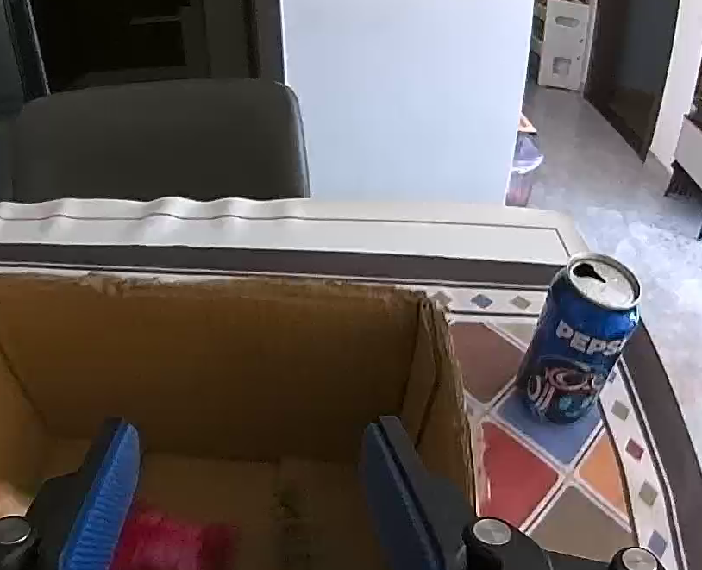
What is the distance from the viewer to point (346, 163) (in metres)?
1.371

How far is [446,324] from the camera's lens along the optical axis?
0.211 metres

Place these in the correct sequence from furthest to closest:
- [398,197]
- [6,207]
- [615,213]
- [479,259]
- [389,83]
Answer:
[615,213]
[398,197]
[389,83]
[6,207]
[479,259]

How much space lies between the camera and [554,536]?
0.288 m

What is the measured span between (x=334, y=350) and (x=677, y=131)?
2.517m

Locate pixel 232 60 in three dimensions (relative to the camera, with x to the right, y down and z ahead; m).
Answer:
(-0.315, -0.636, 1.382)

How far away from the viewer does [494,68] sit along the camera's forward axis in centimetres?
120.1

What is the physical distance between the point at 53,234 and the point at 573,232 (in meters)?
0.565

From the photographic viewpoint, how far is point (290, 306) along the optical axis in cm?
22.6

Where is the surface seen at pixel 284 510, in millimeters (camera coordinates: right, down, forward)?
(-35, 130, 286)

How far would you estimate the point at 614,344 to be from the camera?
0.976 ft

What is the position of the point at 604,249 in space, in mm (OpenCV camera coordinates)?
(937, -126, 1796)

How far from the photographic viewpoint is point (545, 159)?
233.6 centimetres

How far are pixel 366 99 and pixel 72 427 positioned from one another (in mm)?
1126

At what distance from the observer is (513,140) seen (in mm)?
1324

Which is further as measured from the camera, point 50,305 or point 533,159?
point 533,159

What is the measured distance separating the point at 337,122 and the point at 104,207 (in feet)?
2.799

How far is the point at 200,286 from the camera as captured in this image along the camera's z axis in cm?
22.3

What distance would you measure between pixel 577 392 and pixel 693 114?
2223mm

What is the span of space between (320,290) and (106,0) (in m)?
3.372

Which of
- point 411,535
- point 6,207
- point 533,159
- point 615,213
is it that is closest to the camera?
point 411,535

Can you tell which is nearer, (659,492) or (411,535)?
(411,535)

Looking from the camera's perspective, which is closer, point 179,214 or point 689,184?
point 179,214
